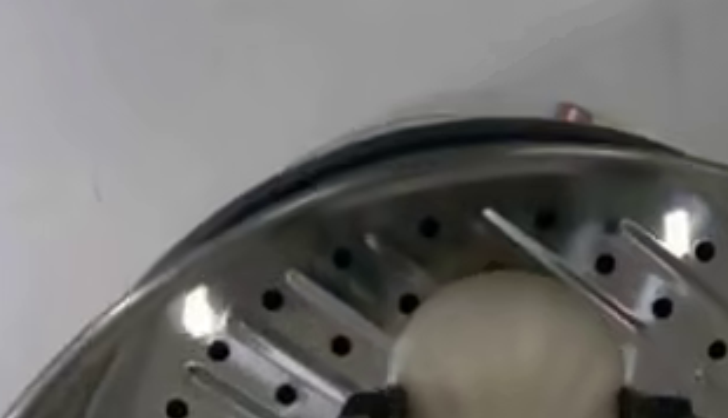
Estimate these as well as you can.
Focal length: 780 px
From the camera, how far is the spot at pixel (651, 17)? [inches] Round it.
15 inches

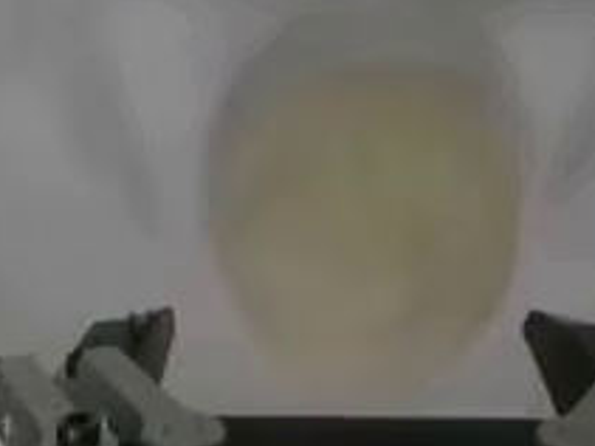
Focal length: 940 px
From the camera, how far is the spot at pixel (472, 100)? [inches] Round it.
10 inches

